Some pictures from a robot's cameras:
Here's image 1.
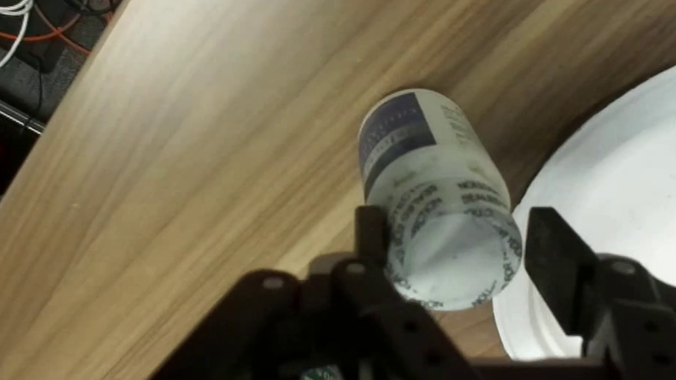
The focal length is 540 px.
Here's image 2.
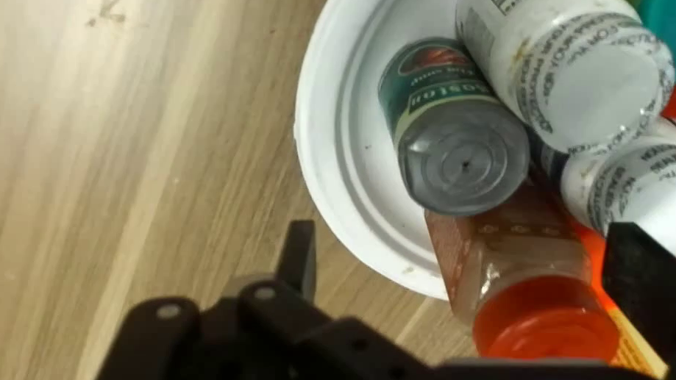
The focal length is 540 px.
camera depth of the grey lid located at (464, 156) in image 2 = 6.8 in
